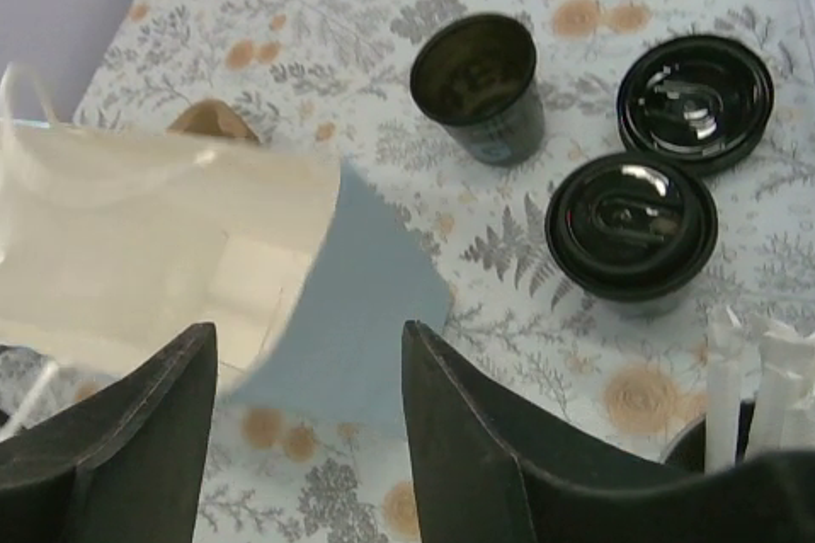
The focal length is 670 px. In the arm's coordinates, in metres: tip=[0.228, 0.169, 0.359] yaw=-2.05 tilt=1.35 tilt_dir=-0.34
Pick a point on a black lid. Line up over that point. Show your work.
Black lid: at (696, 96)
Where the gripper would land: (586, 486)
Offset right in the picture ≈ 0.114 m
Offset up in the picture ≈ 0.236 m
Picture right, in the arm's axes = (cos(yaw), sin(yaw)) = (cos(-2.05), sin(-2.05)) = (-0.461, -0.887)
Picture up, in the arm's axes = (-sin(yaw), cos(yaw)) = (0.887, -0.461)
Move = offset right × picture right + offset up × picture up = 0.114 × (-0.461, -0.887) + 0.236 × (0.887, -0.461) = (0.157, -0.210) m
Goal = tip + move = (0.228, 0.169) + (0.157, -0.210) = (0.385, -0.041) m
Length of the move = √(0.157² + (-0.210)²) = 0.262 m
Already lined up (within 0.02 m)? 0.262 ≥ 0.02, so no
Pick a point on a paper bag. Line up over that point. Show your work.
Paper bag: at (114, 240)
Where the gripper would land: (586, 486)
Offset right in the picture ≈ -0.169 m
Offset up in the picture ≈ 0.104 m
Picture right, in the arm's axes = (cos(yaw), sin(yaw)) = (cos(-2.05), sin(-2.05)) = (-0.461, -0.887)
Picture up, in the arm's axes = (-sin(yaw), cos(yaw)) = (0.887, -0.461)
Move = offset right × picture right + offset up × picture up = -0.169 × (-0.461, -0.887) + 0.104 × (0.887, -0.461) = (0.170, 0.102) m
Goal = tip + move = (0.228, 0.169) + (0.170, 0.102) = (0.398, 0.271) m
Length of the move = √(0.170² + 0.102²) = 0.198 m
Already lined up (within 0.02 m)? 0.198 ≥ 0.02, so no
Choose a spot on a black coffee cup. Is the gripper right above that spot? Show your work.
Black coffee cup: at (473, 74)
Where the gripper would land: (586, 486)
Offset right in the picture ≈ -0.028 m
Offset up in the picture ≈ 0.305 m
Picture right, in the arm's axes = (cos(yaw), sin(yaw)) = (cos(-2.05), sin(-2.05)) = (-0.461, -0.887)
Picture up, in the arm's axes = (-sin(yaw), cos(yaw)) = (0.887, -0.461)
Move = offset right × picture right + offset up × picture up = -0.028 × (-0.461, -0.887) + 0.305 × (0.887, -0.461) = (0.283, -0.116) m
Goal = tip + move = (0.228, 0.169) + (0.283, -0.116) = (0.511, 0.053) m
Length of the move = √(0.283² + (-0.116)²) = 0.306 m
Lined up (within 0.02 m)? 0.306 ≥ 0.02, so no
